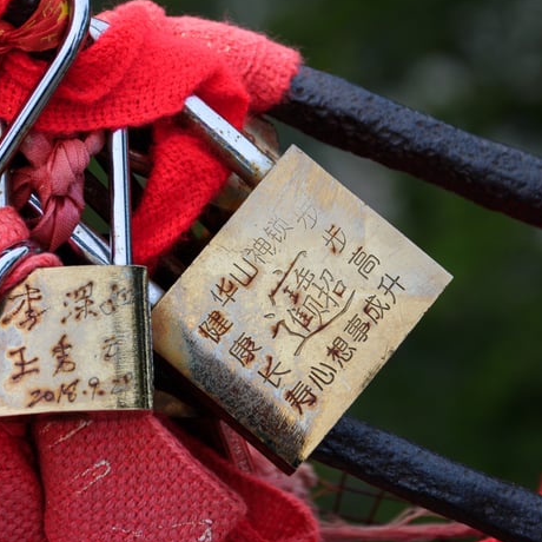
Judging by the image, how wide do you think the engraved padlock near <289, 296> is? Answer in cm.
Approximately 6.9cm
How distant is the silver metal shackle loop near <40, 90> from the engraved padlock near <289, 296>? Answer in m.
Approximately 0.075m
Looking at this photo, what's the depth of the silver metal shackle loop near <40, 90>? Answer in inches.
Approximately 17.1in
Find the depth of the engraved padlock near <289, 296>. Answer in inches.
Approximately 17.3in
